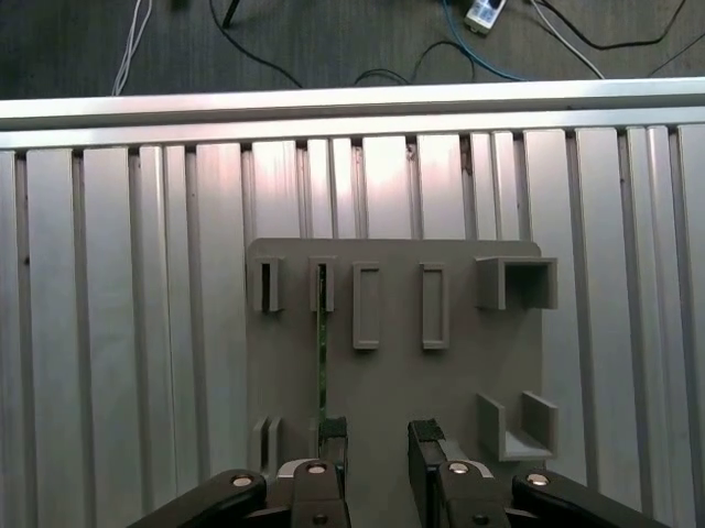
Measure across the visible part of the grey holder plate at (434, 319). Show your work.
Real size ≈ 20.4 cm
Opposite edges: (248, 382), (540, 382)
Size in pixels = 540 - 248 = 292 px
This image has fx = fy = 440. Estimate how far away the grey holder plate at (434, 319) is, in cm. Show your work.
Depth = focal length * real size / size in pixels = 440 * 20.4 / 292 = 30.7 cm
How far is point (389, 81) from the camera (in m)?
1.163
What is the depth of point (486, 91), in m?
0.319
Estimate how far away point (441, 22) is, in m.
1.173
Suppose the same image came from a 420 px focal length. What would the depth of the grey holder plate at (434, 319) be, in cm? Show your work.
Depth = focal length * real size / size in pixels = 420 * 20.4 / 292 = 29.3 cm
